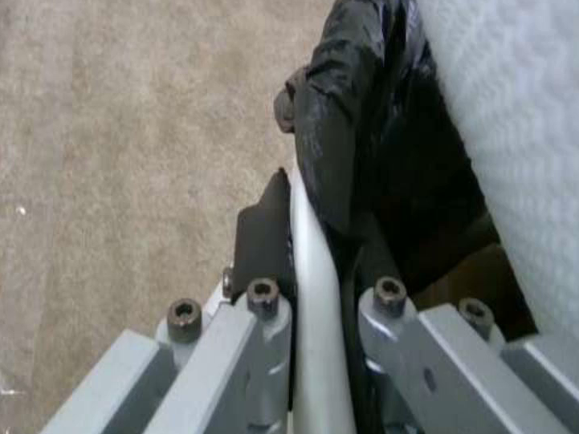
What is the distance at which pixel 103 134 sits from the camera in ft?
1.905

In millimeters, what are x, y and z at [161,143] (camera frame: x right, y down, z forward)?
(-206, -89, 612)

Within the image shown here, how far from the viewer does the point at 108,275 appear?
0.486 metres

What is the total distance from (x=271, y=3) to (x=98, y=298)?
2.172 feet

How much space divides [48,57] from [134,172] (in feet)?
0.748

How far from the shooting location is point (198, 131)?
2.137ft

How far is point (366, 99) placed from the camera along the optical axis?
0.139 m

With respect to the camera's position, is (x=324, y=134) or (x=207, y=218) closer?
(x=324, y=134)

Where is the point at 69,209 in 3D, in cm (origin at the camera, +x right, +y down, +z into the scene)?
(-29.8, -0.7, 50.6)

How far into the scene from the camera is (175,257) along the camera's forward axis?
0.531 m

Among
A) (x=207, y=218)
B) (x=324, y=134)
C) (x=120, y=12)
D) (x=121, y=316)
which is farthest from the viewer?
(x=120, y=12)

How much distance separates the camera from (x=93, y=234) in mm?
504

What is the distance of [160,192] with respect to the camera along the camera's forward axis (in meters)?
0.570

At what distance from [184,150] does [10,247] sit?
263mm

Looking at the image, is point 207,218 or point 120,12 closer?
point 207,218

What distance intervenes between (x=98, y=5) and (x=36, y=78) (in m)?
0.189

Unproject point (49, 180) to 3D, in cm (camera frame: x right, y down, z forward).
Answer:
(-33.3, -3.8, 51.5)

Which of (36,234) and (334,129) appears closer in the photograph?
(334,129)

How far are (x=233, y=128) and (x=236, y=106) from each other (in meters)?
0.046

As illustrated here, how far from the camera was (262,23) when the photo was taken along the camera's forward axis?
861mm

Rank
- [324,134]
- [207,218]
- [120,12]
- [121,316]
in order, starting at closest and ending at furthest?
[324,134] < [121,316] < [207,218] < [120,12]

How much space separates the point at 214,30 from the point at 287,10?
21.4 centimetres

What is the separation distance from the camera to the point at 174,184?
1.919 ft
